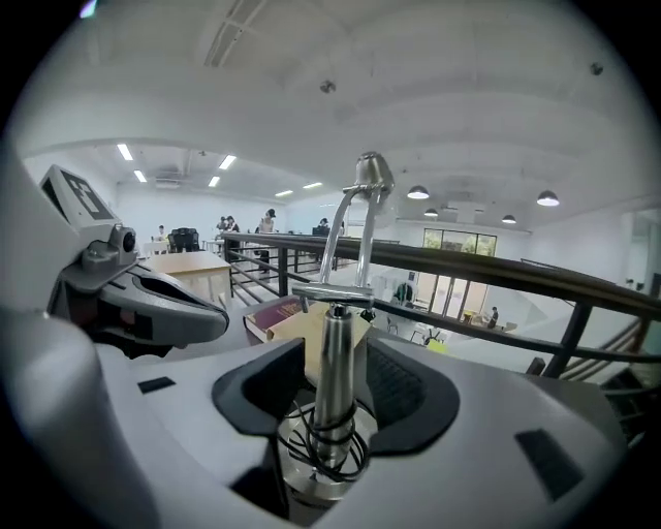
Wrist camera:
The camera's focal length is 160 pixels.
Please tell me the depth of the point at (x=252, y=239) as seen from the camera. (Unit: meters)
Roughly 1.26 m.

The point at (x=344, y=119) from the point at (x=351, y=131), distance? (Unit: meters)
~0.44 m

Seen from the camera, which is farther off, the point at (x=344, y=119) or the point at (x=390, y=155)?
It's the point at (x=390, y=155).

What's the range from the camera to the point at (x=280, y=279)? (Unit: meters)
Approximately 1.02 m.

